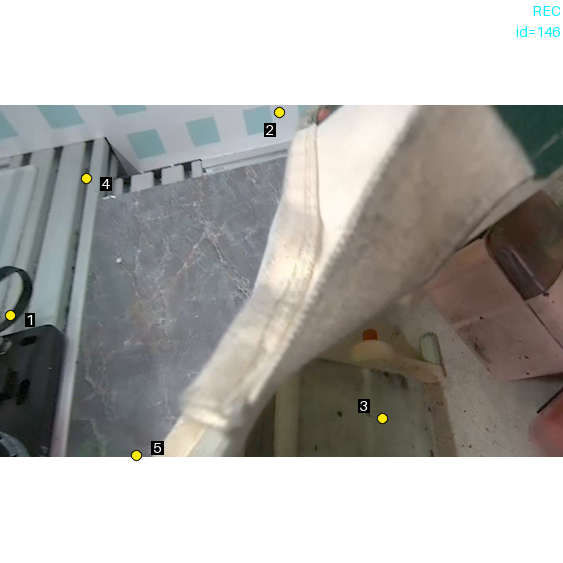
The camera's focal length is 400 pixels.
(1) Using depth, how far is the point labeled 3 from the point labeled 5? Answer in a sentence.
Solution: It's about 15.1 centimeters.
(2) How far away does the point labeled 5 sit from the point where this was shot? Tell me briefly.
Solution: Roughly 24.6 centimeters.
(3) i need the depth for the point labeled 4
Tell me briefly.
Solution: Somewhere near 41.2 centimeters.
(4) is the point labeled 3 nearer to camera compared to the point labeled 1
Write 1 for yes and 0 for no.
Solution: 1
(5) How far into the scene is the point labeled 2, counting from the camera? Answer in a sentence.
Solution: It's 43.2 centimeters away.
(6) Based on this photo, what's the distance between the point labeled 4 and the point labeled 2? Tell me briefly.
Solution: About 20.0 centimeters.
